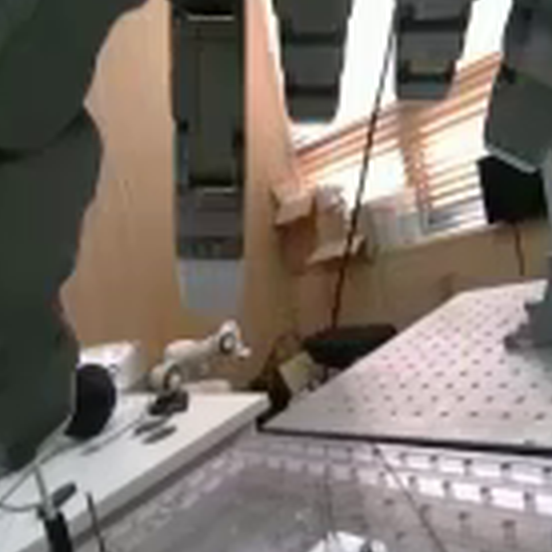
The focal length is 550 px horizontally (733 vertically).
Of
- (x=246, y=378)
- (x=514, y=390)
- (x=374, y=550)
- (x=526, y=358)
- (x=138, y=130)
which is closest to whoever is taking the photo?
(x=374, y=550)

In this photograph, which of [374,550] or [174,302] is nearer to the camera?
[374,550]

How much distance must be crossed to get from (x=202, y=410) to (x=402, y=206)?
2.151 metres

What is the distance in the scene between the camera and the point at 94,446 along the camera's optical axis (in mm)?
940

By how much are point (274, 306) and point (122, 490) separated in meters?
2.764

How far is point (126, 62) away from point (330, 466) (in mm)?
2874

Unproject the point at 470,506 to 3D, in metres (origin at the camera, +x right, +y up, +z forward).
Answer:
(0.104, -0.093, 0.290)

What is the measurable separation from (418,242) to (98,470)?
2.250m

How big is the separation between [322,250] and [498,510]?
2.953 meters

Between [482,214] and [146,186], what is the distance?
1705mm

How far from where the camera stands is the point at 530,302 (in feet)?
1.790

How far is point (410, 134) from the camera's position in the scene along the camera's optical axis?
2.876 metres

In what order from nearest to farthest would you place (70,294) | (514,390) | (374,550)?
(374,550)
(514,390)
(70,294)

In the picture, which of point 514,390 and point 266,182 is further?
point 266,182

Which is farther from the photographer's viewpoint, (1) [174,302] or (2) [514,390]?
(1) [174,302]

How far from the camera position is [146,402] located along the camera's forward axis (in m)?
1.105

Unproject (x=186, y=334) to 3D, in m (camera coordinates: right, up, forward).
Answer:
(-0.491, -0.240, 2.983)

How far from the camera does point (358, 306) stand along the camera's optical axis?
314.8cm

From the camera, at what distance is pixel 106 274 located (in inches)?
106.25

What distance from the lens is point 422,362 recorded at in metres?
0.549

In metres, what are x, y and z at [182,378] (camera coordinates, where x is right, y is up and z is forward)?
(-0.466, -0.382, 2.700)

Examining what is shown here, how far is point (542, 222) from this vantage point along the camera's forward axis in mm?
2285

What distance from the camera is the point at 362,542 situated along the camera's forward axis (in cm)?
27.6
